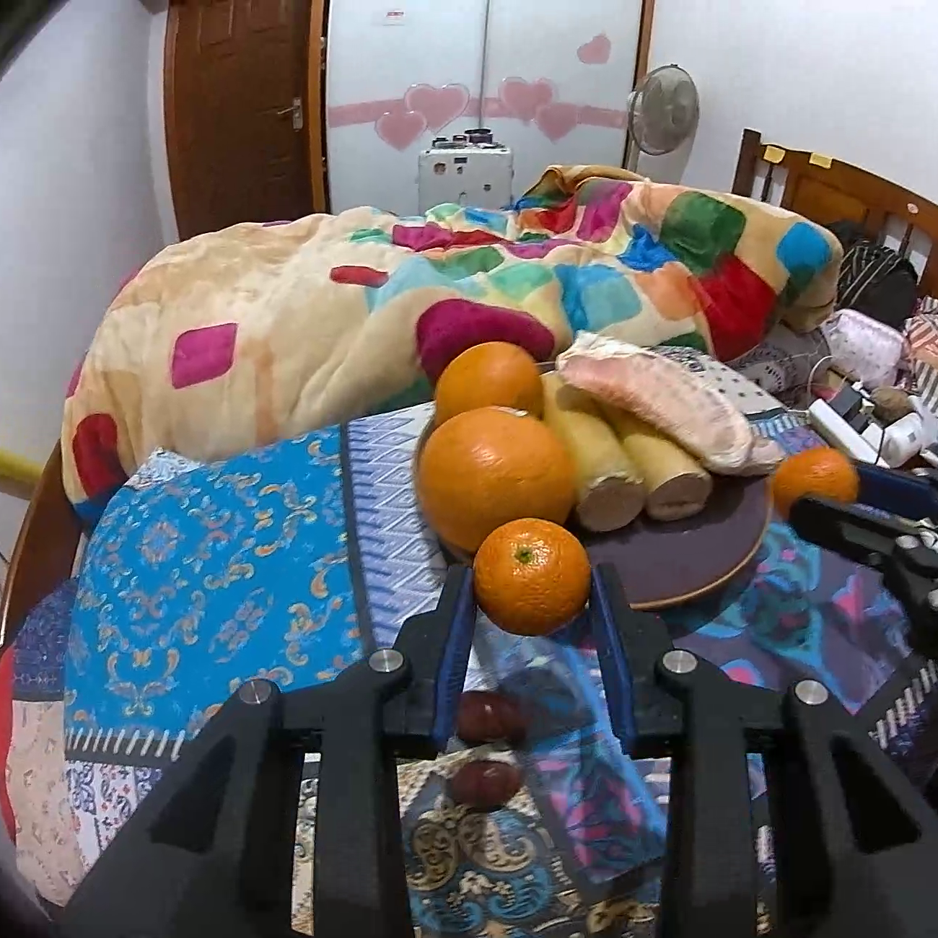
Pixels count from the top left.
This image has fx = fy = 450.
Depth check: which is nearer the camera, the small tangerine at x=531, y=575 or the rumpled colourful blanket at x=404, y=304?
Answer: small tangerine
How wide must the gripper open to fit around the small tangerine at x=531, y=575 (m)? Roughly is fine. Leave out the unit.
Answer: 0.03
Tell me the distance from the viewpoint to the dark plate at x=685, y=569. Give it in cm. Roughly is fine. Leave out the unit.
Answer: 19
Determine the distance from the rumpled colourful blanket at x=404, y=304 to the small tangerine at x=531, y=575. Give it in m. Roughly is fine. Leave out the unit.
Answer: 0.39
